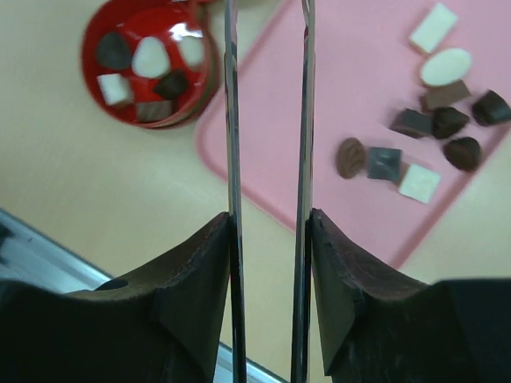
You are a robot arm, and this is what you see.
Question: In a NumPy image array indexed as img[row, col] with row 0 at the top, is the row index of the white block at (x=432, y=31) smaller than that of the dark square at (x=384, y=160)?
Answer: yes

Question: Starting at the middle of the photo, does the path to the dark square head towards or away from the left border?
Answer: away from

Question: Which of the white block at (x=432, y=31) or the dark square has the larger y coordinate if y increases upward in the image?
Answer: the white block

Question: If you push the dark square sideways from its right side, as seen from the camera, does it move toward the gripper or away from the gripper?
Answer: toward the gripper

